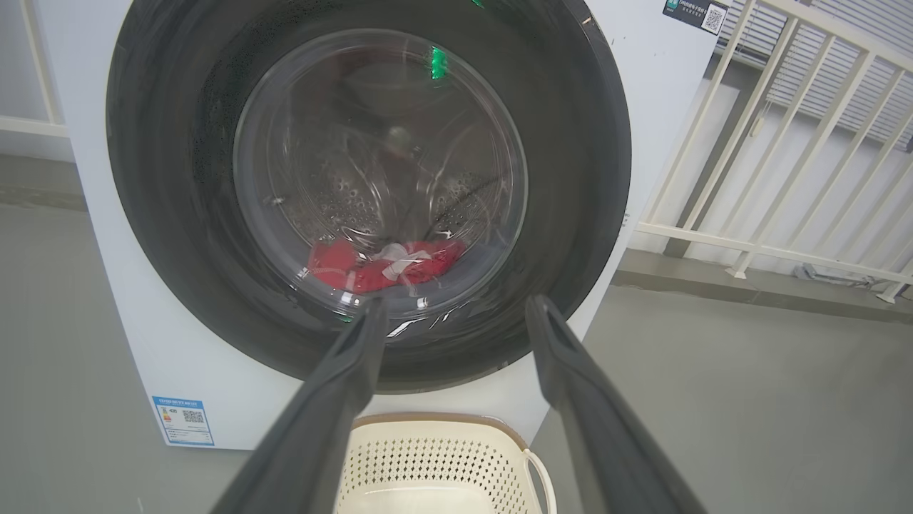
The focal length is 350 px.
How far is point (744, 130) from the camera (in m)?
1.33
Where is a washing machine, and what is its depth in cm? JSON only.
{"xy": [344, 150], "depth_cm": 41.7}
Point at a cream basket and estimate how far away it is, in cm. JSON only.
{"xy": [432, 462], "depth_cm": 57.0}
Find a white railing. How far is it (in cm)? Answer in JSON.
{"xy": [752, 245], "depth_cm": 152.3}
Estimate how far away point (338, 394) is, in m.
0.07
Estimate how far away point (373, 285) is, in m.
0.48
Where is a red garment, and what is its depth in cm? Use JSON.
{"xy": [334, 266], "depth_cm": 45.4}
